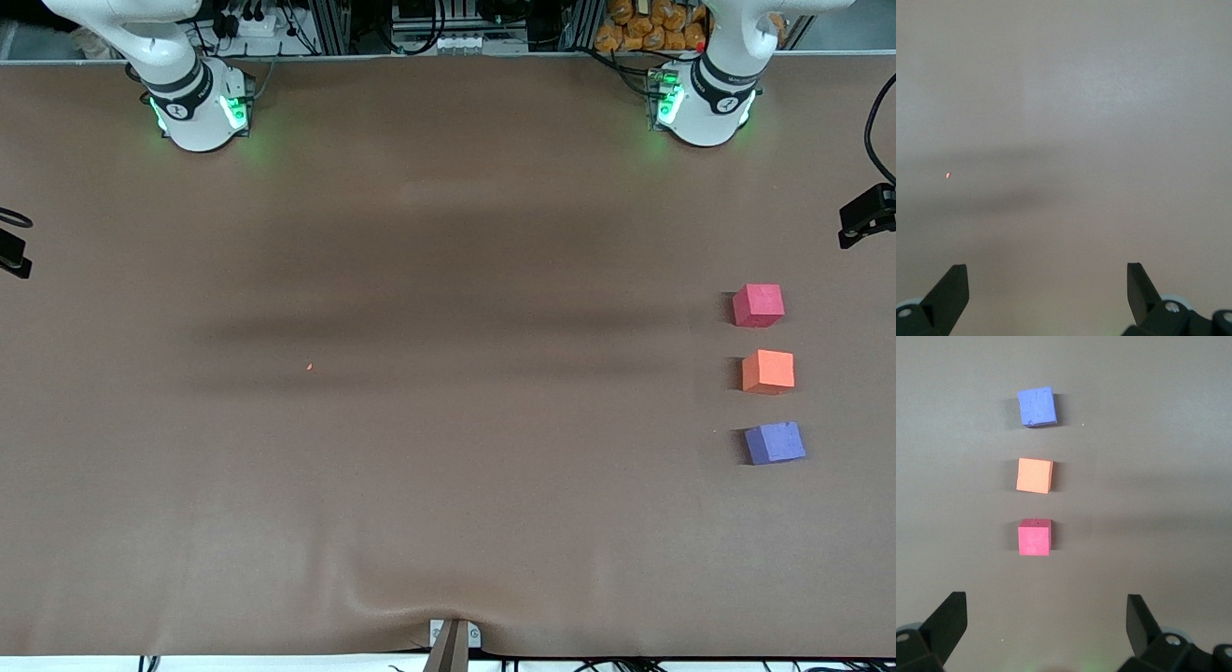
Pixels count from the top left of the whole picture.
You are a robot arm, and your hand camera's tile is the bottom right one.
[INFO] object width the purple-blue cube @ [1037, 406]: 6.4 cm
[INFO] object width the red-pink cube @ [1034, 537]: 6.5 cm
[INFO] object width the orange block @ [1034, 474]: 6.4 cm
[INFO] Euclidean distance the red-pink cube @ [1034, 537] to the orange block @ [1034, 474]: 12.4 cm
